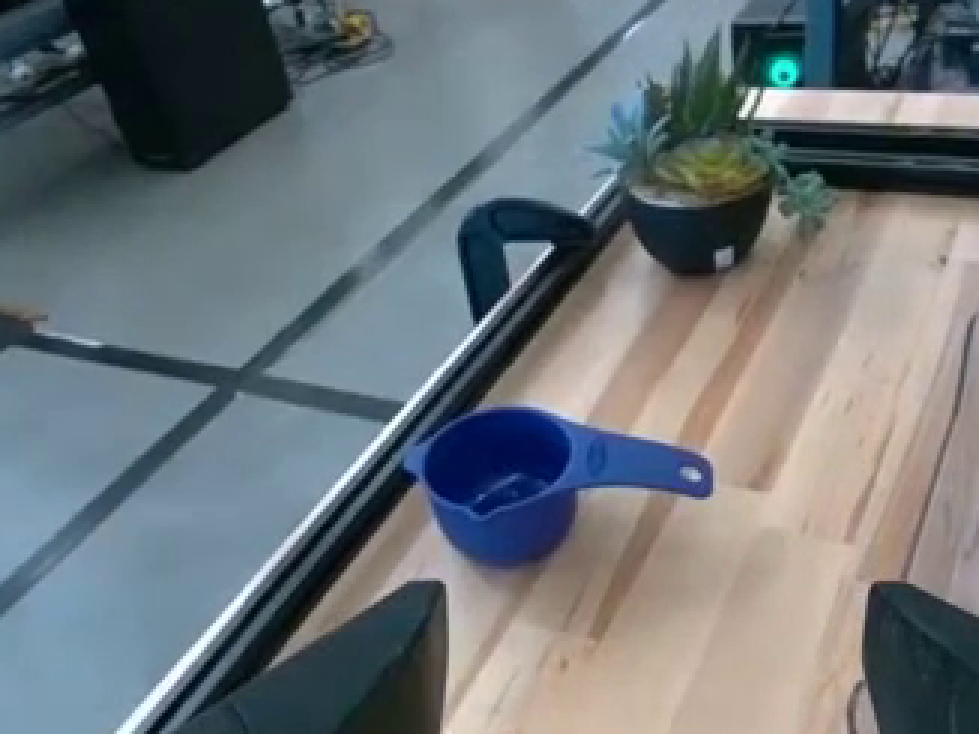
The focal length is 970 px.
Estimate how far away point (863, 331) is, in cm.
58.1
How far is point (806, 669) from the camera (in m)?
0.404
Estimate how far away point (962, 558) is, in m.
0.436
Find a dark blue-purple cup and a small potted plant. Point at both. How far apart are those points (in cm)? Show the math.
Dark blue-purple cup: pixel (504, 465), depth: about 50.3 cm
Small potted plant: pixel (705, 172), depth: about 60.7 cm
Difference in the image plane: about 21.8 cm
Depth difference = 60.7 - 50.3 = 10.4 cm
Total distance = sqrt(difference in the image plane^2 + depth difference^2) = sqrt(21.8^2 + 10.4^2) = 24.2 cm
